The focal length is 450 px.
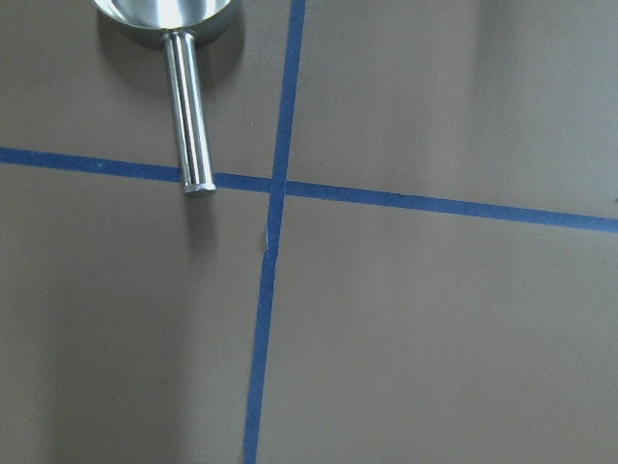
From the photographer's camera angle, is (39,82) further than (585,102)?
No

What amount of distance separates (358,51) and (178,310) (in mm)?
217

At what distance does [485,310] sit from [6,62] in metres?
0.364

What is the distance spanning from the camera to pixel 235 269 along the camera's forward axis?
0.301 meters

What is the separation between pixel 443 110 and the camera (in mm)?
320

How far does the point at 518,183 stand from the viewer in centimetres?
32.5

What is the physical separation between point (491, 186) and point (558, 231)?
61 mm

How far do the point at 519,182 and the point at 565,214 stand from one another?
0.043 m

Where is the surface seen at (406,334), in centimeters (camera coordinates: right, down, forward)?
(6.7, 7.3, 31.3)

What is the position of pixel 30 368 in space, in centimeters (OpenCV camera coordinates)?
(-17.9, 8.9, 28.5)

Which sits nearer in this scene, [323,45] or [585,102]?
[323,45]

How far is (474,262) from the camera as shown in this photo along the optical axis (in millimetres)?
320

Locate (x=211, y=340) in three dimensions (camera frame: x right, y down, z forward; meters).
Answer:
(-0.066, 0.074, 0.298)

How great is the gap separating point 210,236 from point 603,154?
295 mm

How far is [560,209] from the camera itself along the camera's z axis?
32.9cm

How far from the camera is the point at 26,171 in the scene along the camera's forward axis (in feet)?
0.943

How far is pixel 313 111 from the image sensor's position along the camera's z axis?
12.16 inches

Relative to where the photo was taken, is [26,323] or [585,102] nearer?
[26,323]

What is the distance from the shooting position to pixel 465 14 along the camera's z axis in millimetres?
323

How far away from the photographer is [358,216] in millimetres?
311

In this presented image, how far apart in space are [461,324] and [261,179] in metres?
0.174
